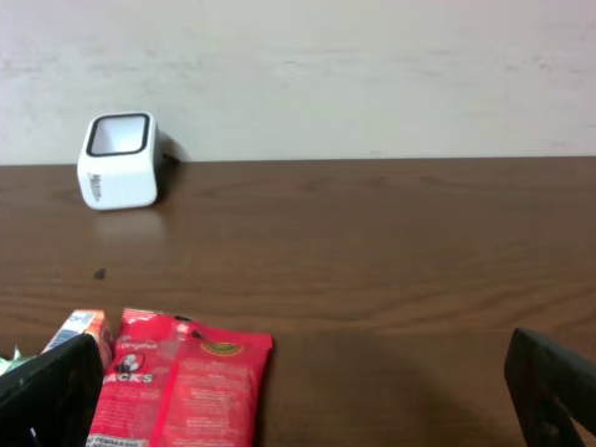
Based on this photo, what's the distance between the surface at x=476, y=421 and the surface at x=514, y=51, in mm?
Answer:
480
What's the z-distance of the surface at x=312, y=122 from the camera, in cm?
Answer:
58.5
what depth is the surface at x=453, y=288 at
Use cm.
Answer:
35.7
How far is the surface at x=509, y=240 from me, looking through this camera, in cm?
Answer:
41.9
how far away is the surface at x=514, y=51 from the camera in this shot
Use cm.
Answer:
52.8
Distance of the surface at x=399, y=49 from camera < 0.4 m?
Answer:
No.
